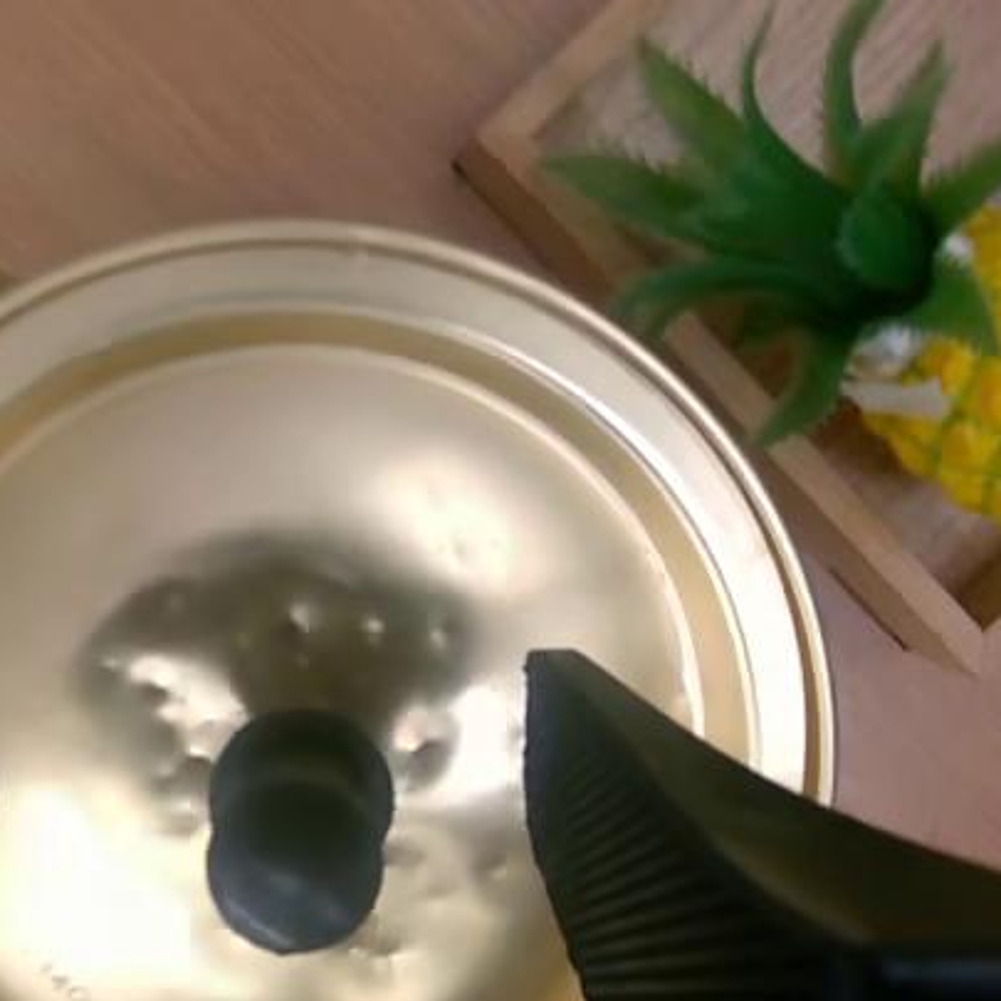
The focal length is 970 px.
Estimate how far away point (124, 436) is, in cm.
14.6
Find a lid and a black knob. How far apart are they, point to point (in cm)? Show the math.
Lid: at (302, 478), depth: about 14.8 cm
Black knob: at (295, 826), depth: about 12.2 cm
Gap across the image: about 4.4 cm
Depth gap = 14.8 - 12.2 = 2.6 cm
Total distance = sqrt(gap across the image^2 + depth gap^2) = sqrt(4.4^2 + 2.6^2) = 5.1 cm
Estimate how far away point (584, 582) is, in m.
0.153
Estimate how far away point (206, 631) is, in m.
0.147
